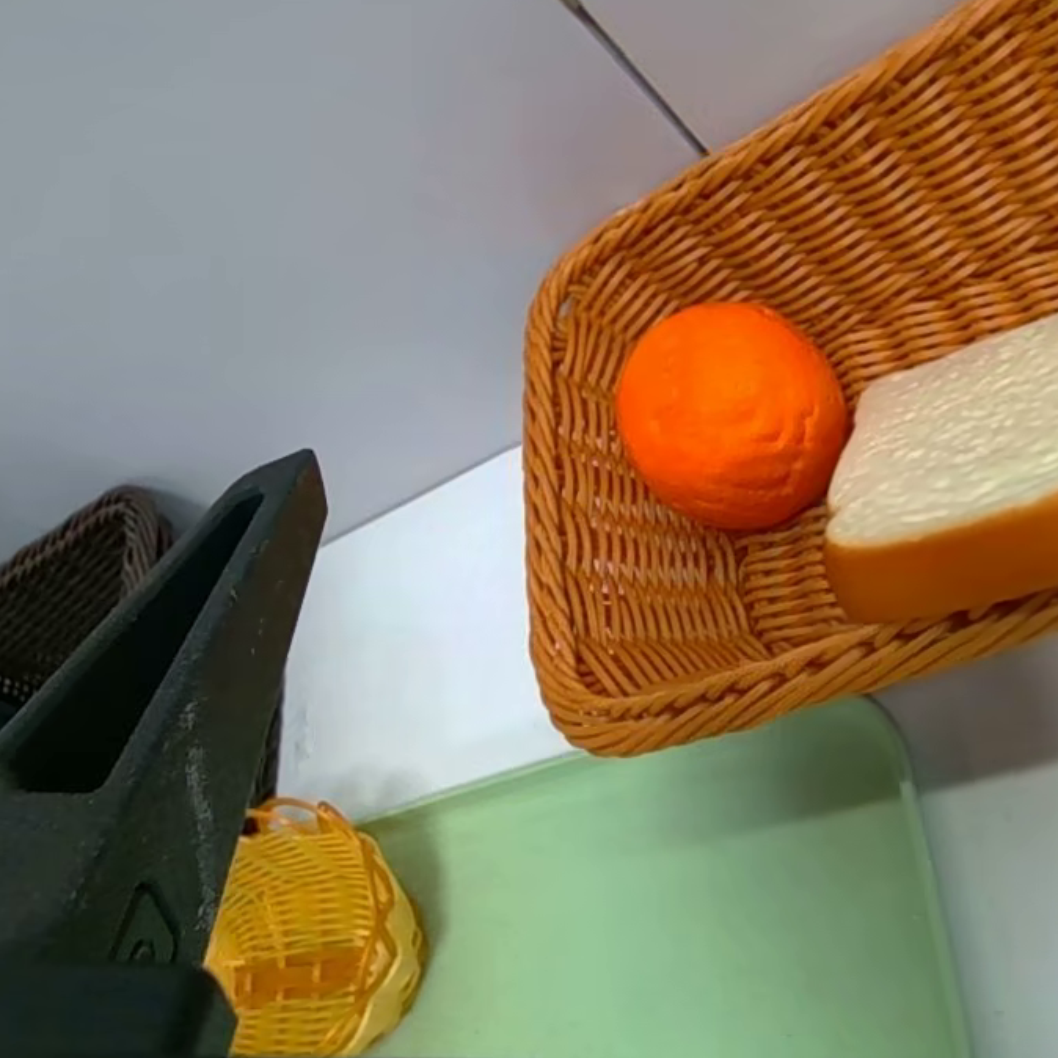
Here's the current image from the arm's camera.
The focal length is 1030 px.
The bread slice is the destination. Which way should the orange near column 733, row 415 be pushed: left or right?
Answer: right
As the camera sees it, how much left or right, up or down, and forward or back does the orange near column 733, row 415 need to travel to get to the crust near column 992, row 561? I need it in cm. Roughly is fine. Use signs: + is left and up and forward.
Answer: -5, -4, -9
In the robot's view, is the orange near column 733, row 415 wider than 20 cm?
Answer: no
